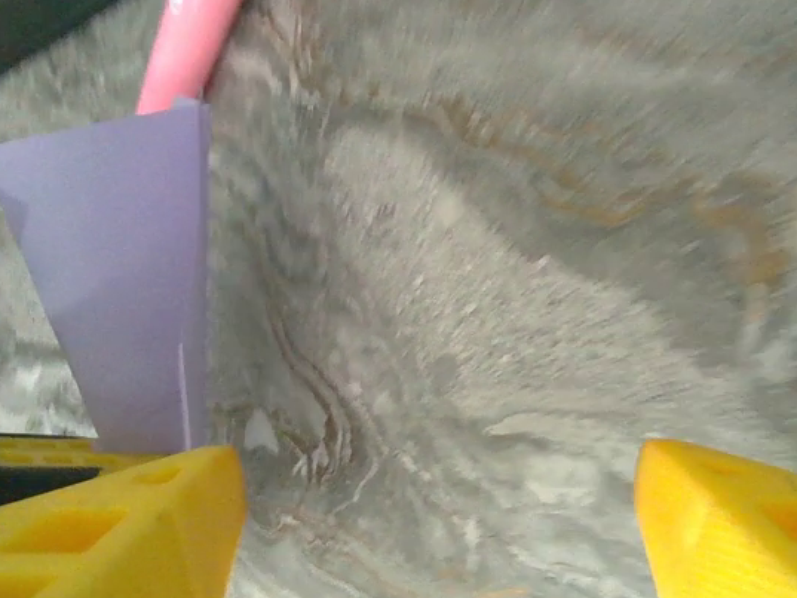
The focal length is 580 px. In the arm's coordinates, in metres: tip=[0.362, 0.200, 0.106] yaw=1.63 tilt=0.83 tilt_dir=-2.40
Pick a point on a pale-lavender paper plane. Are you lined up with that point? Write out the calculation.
Pale-lavender paper plane: pixel (103, 201)
Spot straight below the gripper: (614, 418)
Offset right in the picture ≈ -0.135 m
Offset up in the picture ≈ 0.069 m
Picture right, in the arm's axes = (cos(yaw), sin(yaw)) = (cos(1.63), sin(1.63)) = (-0.059, 0.998)
Picture up, in the arm's axes = (-sin(yaw), cos(yaw)) = (-0.998, -0.059)
Move = offset right * picture right + offset up * picture up = -0.135 * (-0.059, 0.998) + 0.069 * (-0.998, -0.059) = (-0.061, -0.139) m
Goal = tip + move = (0.362, 0.200) + (-0.061, -0.139) = (0.301, 0.061) m
Length of the move = sqrt((-0.061)^2 + (-0.139)^2) = 0.152 m
Lined up (within 0.02 m)? 0.152 >= 0.02, so no
